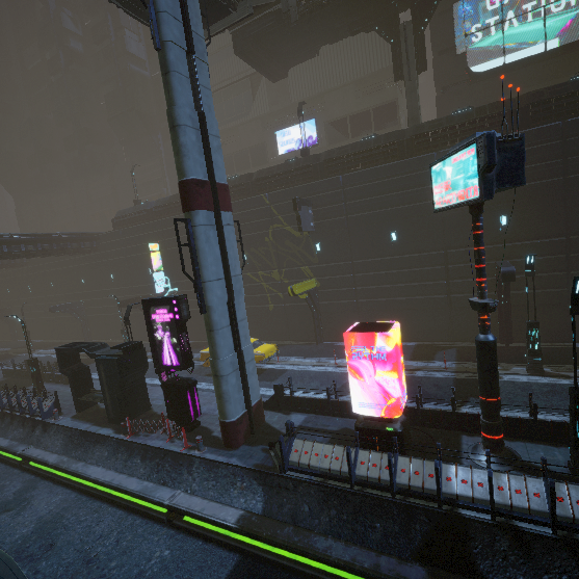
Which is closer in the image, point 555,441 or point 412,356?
point 555,441

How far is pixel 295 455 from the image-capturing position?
11218 millimetres

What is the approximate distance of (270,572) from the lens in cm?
881

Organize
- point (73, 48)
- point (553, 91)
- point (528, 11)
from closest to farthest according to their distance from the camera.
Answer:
1. point (553, 91)
2. point (528, 11)
3. point (73, 48)

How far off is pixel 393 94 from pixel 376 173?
717 inches

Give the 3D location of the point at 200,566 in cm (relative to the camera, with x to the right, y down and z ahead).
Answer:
(-252, 777, 927)

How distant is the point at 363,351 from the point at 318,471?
40.2 feet

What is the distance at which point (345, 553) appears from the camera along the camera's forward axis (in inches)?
325

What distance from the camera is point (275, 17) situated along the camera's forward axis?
23544 millimetres

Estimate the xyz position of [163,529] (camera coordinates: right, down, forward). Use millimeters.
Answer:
(-4106, 7825, 10751)

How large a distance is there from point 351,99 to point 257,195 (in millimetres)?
18985

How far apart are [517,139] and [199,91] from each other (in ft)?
33.5

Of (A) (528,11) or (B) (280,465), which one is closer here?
(B) (280,465)

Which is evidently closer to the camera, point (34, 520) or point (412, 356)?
point (34, 520)

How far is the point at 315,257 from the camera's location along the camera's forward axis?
989 inches

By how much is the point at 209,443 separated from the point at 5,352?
40.4 metres

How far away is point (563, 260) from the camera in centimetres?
1826

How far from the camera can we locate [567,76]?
25045 millimetres

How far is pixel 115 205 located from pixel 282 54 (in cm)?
4027

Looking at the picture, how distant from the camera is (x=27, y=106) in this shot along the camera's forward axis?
6322 centimetres

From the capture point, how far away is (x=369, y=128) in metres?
36.1

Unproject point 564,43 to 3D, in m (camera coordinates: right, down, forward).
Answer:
(20.01, -17.92, 24.49)

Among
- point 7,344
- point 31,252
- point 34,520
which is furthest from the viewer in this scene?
point 7,344
